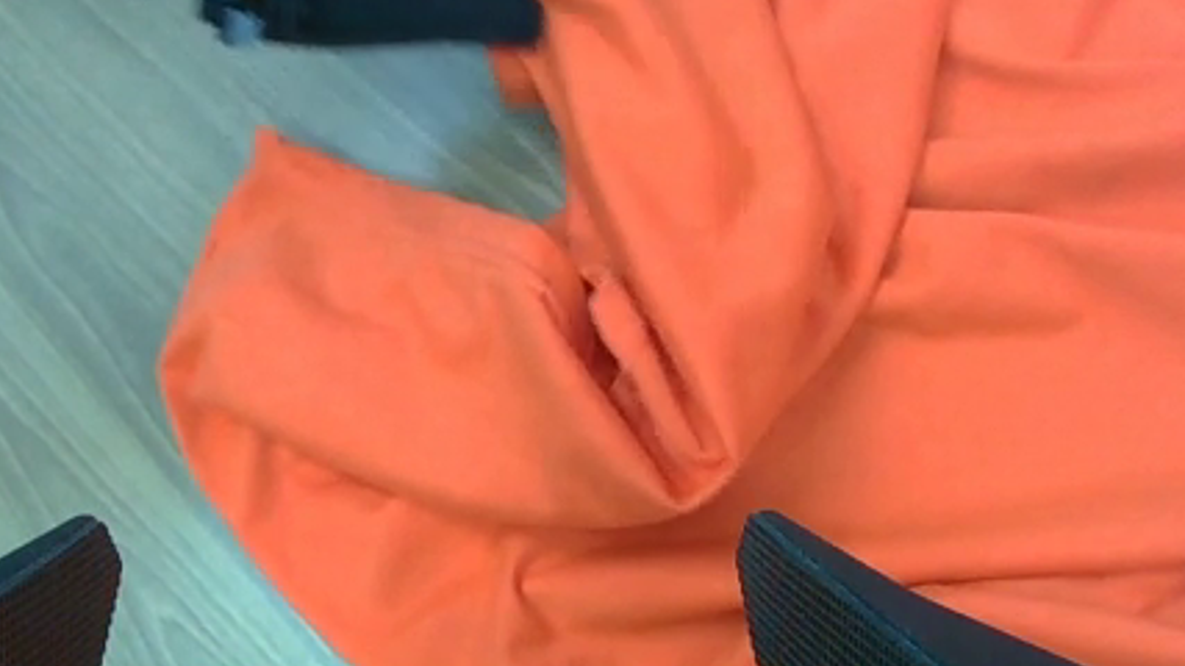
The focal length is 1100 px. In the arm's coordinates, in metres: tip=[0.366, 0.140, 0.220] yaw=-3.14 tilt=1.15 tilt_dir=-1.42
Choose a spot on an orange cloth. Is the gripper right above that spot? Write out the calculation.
Orange cloth: pixel (939, 259)
Spot straight below the gripper: (654, 613)
Error right in the picture ≈ 0.091 m
Error up in the picture ≈ 0.103 m
Picture right, in the arm's axes = (cos(yaw), sin(yaw)) = (cos(-3.14), sin(-3.14)) = (-1.000, -0.002)
Picture up, in the arm's axes = (-sin(yaw), cos(yaw)) = (0.002, -1.000)
Move = error right · picture right + error up · picture up = 0.091 · (-1.000, -0.002) + 0.103 · (0.002, -1.000) = (-0.091, -0.103) m
New position = tip + move = (0.366, 0.140) + (-0.091, -0.103) = (0.275, 0.037) m
Distance to move = √((-0.091)² + (-0.103)²) = 0.137 m
Lined up (within 0.02 m)? 0.137 ≥ 0.02, so no
